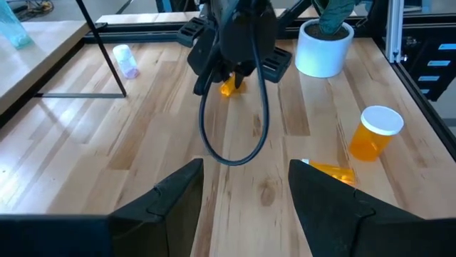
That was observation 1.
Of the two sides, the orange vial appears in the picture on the right.
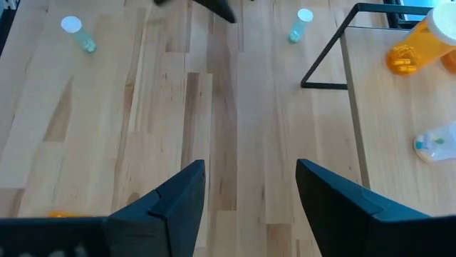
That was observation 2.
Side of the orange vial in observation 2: right.
